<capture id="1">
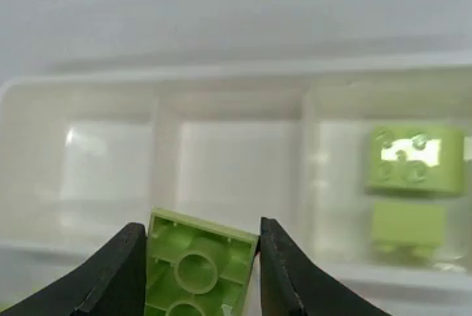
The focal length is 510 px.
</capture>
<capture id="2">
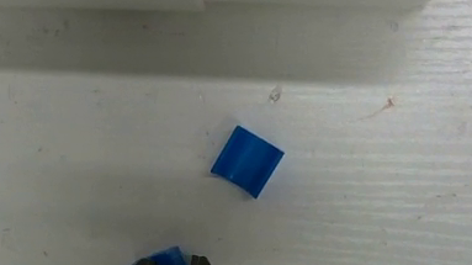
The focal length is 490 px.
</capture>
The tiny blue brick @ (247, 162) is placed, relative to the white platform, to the left in this shot.
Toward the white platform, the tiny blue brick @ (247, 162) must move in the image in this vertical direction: down.
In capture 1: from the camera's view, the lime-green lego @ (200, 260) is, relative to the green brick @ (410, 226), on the left.
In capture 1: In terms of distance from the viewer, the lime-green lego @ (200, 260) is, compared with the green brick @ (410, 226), closer.
